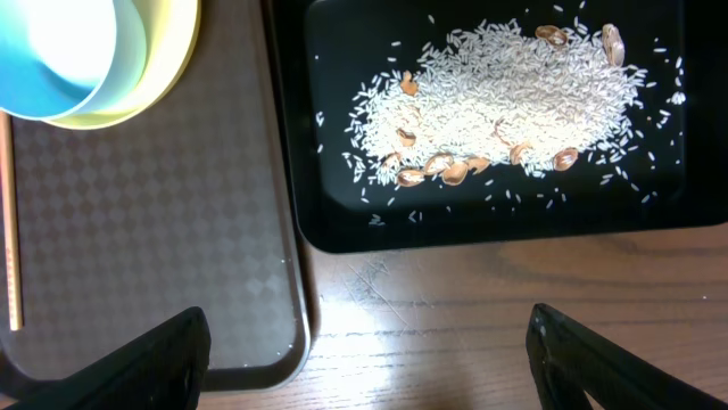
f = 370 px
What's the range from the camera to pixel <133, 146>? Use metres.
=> 0.29 m
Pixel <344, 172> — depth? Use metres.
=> 0.27 m
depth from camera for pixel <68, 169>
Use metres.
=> 0.30 m
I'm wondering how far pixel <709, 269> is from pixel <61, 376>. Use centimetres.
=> 52 cm
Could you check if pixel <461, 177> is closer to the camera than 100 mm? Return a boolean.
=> False
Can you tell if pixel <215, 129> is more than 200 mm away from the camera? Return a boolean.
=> True
